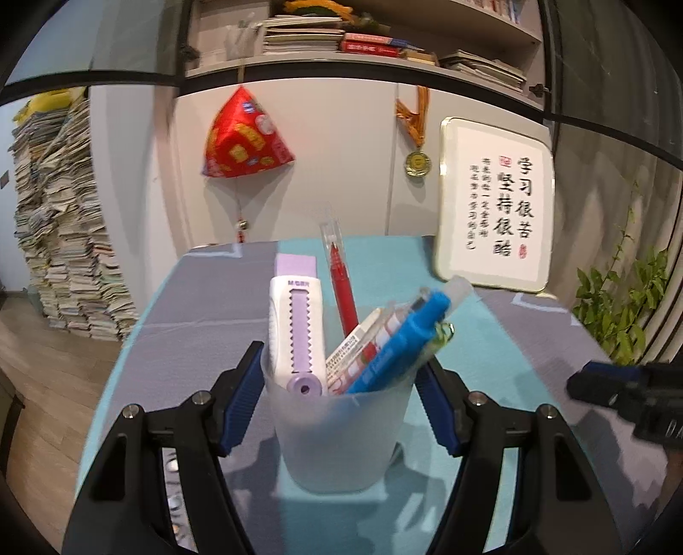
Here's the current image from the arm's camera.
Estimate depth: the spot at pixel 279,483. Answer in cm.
About 12.9 centimeters
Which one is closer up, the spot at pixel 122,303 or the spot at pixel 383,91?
The spot at pixel 383,91
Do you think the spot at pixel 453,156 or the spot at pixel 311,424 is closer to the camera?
The spot at pixel 311,424
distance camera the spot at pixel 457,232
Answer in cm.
About 32.1 centimeters
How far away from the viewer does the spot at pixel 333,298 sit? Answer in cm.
About 30.0 centimeters
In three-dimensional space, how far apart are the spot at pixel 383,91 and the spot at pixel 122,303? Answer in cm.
About 104.1 centimeters
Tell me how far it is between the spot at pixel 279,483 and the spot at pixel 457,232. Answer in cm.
About 33.6 centimeters
